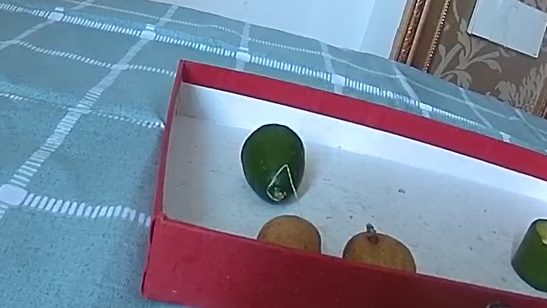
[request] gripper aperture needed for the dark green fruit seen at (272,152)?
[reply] Best guess: 0.029 metres.
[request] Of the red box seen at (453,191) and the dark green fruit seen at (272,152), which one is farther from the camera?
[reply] Probably the red box.
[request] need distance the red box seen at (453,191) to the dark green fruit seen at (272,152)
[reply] roughly 0.149 metres
